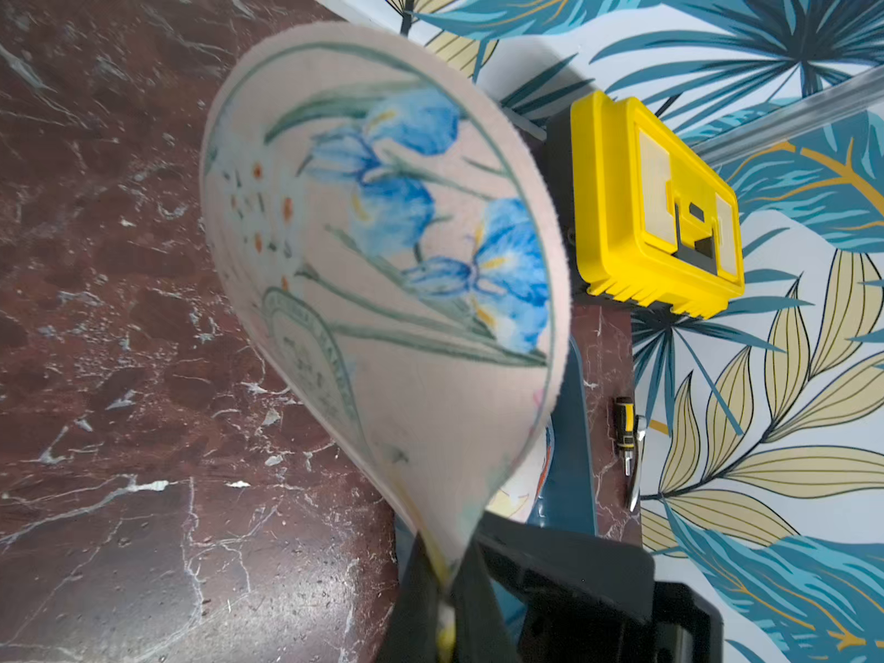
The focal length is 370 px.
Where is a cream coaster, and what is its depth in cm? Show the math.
Position in the image: (385, 240)
Opposite edges: (244, 55), (540, 440)
Span in the image = √((540 - 244)² + (440 - 55)²) = 486 px
Actual span ≈ 9.8 cm
Depth = focal length × actual span / span in the image = 370 × 9.8 / 486 = 7.5 cm
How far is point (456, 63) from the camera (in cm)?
47.0
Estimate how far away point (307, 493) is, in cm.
31.0
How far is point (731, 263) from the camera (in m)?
0.499
